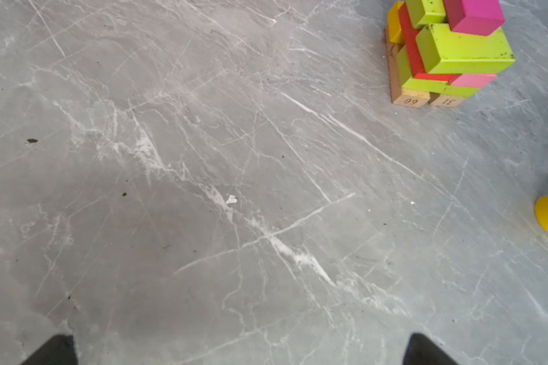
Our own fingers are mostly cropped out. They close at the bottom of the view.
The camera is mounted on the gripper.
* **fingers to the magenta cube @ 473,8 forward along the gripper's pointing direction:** 183 millimetres
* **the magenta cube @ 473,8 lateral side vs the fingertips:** right
